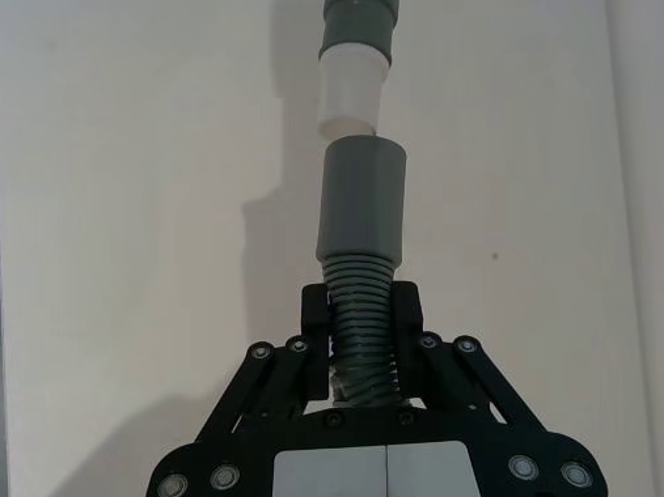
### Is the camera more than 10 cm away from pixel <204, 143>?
yes

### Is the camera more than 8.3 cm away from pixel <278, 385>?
yes

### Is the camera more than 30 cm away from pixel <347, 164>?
no

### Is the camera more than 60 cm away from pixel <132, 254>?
no

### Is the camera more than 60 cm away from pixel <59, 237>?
no

